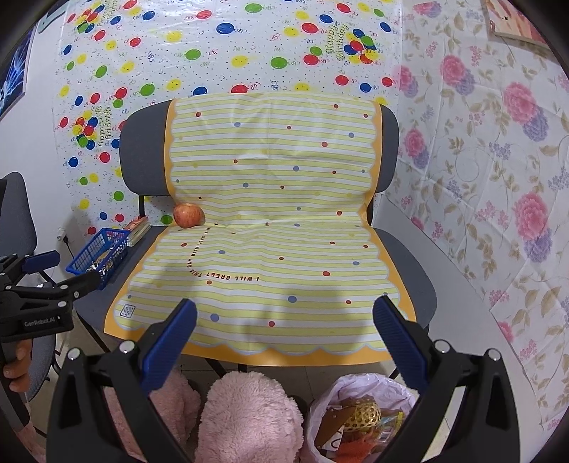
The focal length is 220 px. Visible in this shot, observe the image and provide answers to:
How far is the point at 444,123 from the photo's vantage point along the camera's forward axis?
46.8 cm

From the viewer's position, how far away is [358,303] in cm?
36.3

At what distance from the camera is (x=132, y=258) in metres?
0.443

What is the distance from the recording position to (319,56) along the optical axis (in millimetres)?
513

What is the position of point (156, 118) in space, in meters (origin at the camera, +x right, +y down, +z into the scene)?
(-0.356, -0.340, 0.466)

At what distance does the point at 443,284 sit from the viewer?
22.38 inches

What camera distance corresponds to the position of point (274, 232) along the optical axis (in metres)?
0.540

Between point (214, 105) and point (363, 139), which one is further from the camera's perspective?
point (363, 139)

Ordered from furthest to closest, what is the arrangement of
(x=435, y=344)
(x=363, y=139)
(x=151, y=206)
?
(x=151, y=206) → (x=363, y=139) → (x=435, y=344)

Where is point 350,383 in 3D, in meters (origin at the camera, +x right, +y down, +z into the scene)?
(0.149, 0.321, 0.402)

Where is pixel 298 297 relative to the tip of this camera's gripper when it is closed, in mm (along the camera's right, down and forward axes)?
(24, 63, 243)

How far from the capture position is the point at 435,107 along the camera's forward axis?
48.1cm

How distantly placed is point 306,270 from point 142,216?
536 mm

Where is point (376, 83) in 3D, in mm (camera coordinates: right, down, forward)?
(332, -564, 590)

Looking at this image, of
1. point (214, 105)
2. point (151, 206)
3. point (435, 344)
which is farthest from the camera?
point (151, 206)

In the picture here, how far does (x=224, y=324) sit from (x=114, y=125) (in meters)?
0.730

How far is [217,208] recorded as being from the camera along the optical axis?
22.88 inches

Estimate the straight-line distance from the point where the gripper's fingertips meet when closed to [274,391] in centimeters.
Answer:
22.6

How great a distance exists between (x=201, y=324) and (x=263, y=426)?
18.7cm

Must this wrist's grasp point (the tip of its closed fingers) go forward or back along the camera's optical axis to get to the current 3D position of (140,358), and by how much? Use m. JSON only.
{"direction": "back", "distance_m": 0.071}

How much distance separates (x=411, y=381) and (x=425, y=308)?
0.365 meters

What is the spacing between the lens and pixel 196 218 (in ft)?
1.849

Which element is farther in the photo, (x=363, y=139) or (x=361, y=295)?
(x=363, y=139)

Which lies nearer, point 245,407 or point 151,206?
point 245,407

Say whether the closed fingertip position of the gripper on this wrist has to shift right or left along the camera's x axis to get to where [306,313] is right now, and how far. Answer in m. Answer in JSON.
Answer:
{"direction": "right", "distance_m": 0.035}

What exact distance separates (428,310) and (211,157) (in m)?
0.597

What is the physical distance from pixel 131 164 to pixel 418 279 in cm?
80.5
